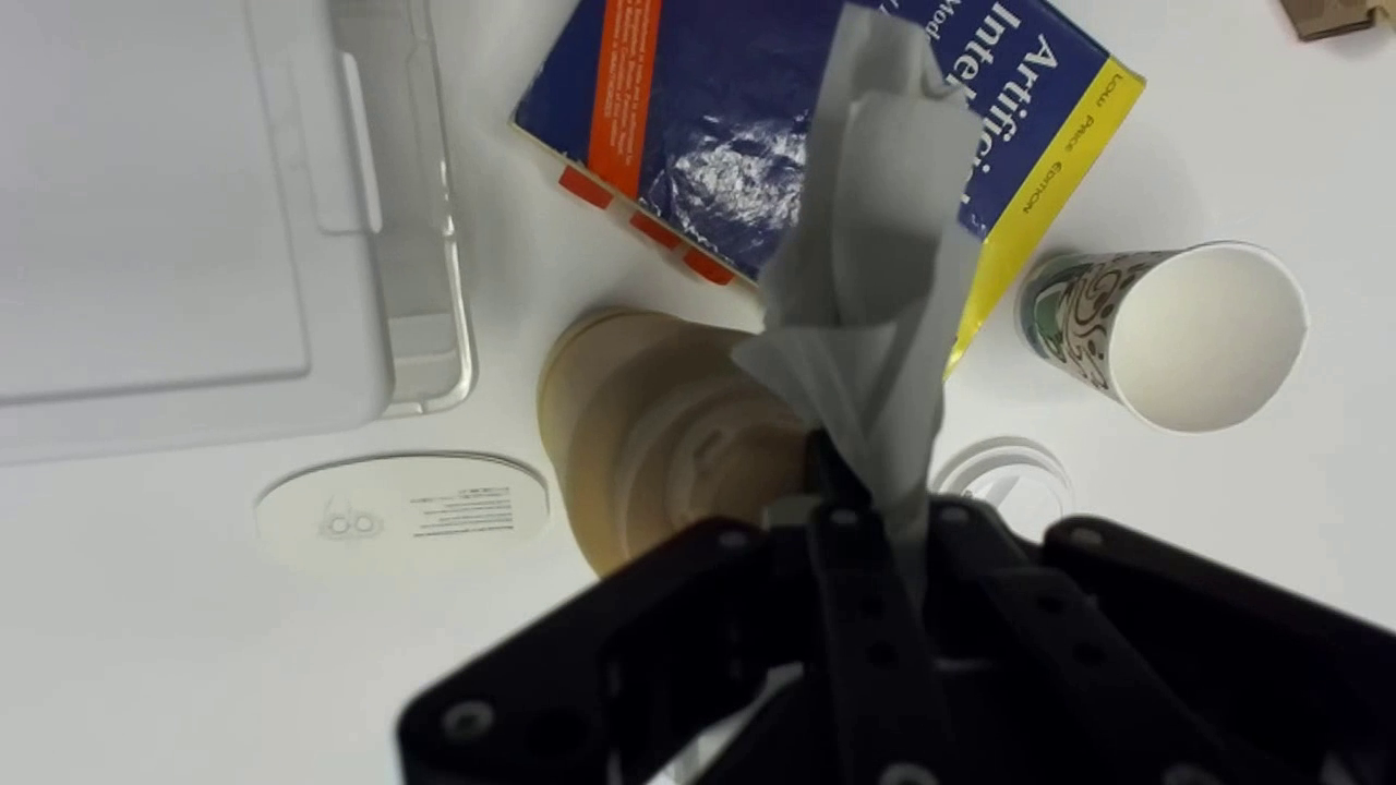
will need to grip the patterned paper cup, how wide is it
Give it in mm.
roughly 77 mm

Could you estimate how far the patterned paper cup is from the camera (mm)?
roughly 355 mm

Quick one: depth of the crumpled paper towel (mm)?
roughly 146 mm

